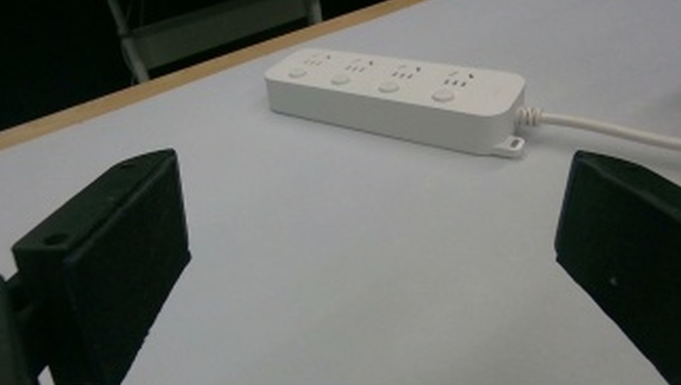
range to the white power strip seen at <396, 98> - 324 millimetres
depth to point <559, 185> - 275 millimetres
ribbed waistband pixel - not in frame
